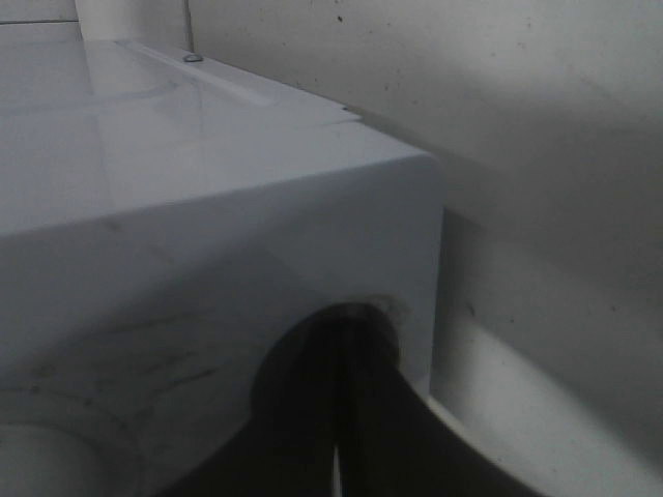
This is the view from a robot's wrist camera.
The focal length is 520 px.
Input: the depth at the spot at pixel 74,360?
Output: 3.1 in
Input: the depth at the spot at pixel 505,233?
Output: 4.7 in
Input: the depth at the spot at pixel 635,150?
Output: 3.5 in
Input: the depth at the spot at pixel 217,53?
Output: 11.4 in
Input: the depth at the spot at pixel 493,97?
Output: 4.5 in
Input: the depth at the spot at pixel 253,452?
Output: 2.7 in
